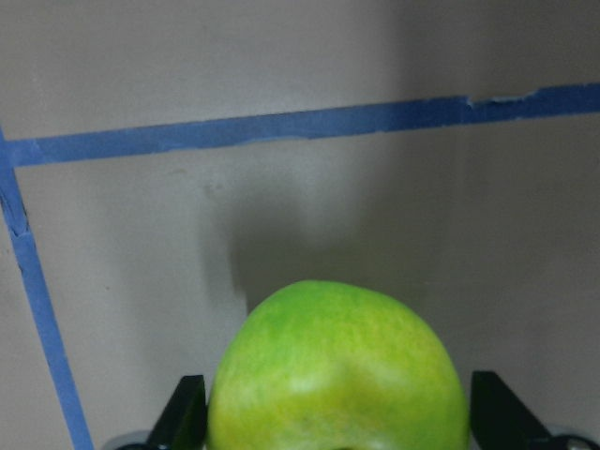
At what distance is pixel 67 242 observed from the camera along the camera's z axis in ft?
0.562

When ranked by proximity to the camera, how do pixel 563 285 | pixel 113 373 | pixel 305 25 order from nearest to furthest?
pixel 305 25, pixel 563 285, pixel 113 373

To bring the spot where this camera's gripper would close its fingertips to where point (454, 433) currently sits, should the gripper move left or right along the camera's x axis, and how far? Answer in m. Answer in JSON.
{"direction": "right", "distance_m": 0.033}

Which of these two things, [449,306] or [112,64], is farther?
[449,306]

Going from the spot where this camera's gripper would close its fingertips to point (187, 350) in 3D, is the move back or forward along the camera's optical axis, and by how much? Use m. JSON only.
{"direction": "forward", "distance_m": 0.024}

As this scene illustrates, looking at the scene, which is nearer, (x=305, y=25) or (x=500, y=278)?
(x=305, y=25)

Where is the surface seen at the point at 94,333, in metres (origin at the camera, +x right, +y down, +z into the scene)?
(-0.088, 0.045, 0.184)

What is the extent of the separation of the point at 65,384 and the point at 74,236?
2.84 inches

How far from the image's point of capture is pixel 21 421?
0.201m

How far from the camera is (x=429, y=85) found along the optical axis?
0.146m

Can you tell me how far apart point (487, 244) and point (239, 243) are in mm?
93

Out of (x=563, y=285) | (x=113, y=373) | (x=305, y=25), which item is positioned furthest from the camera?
(x=113, y=373)

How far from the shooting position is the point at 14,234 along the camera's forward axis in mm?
172

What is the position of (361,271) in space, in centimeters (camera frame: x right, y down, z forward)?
(2.3, 1.7, 16.8)

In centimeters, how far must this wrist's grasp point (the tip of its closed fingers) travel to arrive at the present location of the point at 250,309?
4.4

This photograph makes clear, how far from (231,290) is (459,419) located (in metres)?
0.093

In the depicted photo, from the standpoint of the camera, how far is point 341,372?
12.4 cm

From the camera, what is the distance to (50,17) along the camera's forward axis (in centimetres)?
14.6

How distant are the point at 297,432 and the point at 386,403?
0.086ft

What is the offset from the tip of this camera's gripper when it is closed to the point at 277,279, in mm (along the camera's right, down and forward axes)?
(-22, -37, 11)

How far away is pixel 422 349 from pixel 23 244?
0.512 ft

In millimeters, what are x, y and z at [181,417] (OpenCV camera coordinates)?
(-33, 52, 119)

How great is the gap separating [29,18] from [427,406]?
0.587 feet

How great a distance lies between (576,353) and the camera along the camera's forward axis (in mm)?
174

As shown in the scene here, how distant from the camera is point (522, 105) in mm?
146

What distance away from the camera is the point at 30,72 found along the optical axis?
15.2 cm
